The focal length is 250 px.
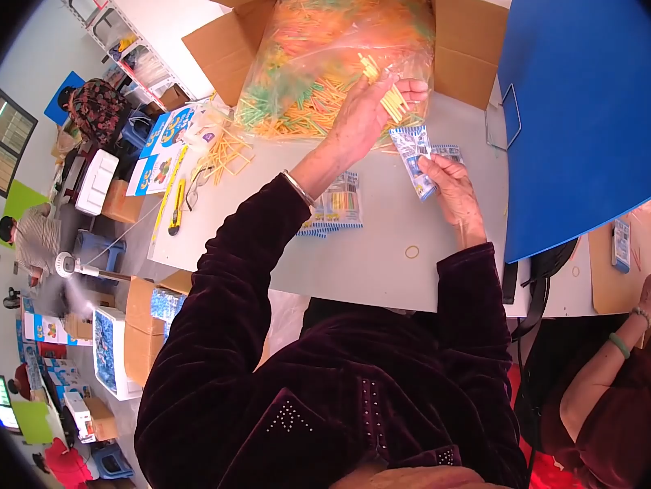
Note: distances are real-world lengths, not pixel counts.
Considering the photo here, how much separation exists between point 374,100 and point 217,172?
42.1 centimetres

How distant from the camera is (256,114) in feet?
1.515

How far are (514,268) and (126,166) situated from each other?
2.856 m

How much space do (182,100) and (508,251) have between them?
93.40 inches

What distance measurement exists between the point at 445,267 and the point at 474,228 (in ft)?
0.235

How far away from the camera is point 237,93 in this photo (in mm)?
482

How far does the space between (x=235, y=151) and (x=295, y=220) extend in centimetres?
31.1

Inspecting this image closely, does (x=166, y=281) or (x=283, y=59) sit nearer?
(x=283, y=59)

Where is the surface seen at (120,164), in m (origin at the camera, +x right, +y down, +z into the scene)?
(-2.054, -0.785, 1.762)

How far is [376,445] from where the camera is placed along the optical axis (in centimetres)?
14.8

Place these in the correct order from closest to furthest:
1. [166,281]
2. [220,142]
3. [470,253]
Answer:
[470,253] < [220,142] < [166,281]

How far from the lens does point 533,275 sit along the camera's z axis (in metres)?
0.308

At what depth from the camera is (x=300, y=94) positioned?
0.468m

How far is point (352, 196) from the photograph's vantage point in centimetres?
42.8

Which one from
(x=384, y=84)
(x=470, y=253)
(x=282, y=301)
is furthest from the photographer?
(x=282, y=301)

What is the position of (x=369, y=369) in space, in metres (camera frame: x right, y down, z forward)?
(0.048, 0.142, 0.256)

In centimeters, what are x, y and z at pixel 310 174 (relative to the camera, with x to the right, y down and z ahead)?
(-1.8, -8.2, 28.6)

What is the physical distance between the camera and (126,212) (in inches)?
58.36

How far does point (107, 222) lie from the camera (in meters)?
1.772

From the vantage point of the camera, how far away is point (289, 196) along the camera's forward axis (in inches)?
13.12

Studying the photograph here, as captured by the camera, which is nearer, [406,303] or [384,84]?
[384,84]

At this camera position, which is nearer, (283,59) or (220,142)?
(283,59)

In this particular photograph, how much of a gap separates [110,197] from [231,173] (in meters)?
1.603
